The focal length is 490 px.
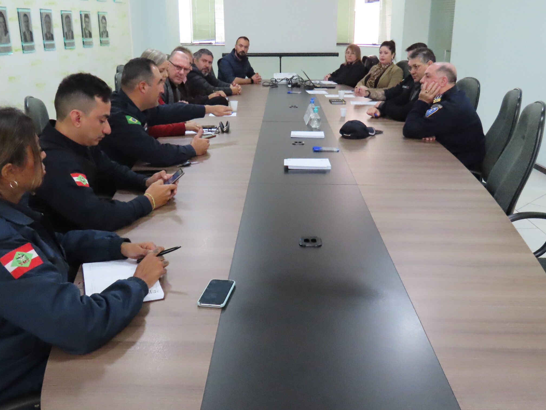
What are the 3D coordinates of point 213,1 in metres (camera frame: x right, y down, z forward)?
(-1.04, -3.55, 8.51)

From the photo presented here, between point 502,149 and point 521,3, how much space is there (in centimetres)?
308

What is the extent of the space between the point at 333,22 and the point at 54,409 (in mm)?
7607

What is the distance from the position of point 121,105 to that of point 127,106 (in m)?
0.04

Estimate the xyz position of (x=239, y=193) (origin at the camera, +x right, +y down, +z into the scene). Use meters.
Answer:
(-0.15, -0.05, 2.11)

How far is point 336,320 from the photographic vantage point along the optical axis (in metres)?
1.20

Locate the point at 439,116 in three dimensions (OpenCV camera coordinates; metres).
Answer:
(1.01, -0.54, 2.96)

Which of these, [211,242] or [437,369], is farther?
[211,242]

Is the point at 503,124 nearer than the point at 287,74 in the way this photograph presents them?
Yes

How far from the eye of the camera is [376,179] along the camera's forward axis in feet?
7.67

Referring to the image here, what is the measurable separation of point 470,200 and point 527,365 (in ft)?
3.61

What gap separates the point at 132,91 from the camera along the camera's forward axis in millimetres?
2638

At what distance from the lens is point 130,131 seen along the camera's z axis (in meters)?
2.47

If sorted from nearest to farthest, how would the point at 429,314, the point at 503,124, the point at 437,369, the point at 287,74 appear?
the point at 437,369
the point at 429,314
the point at 503,124
the point at 287,74

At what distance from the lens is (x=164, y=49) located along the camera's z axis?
757 centimetres

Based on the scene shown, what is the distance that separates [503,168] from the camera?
93.2 inches

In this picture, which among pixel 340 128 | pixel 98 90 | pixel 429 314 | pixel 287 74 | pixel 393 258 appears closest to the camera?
pixel 429 314

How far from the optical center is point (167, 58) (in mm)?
4107

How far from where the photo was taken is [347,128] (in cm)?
314

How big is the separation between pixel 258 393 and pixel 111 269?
2.19ft

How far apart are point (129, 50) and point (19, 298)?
631cm

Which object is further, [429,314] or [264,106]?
[264,106]

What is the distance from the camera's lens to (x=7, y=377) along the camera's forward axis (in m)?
1.14
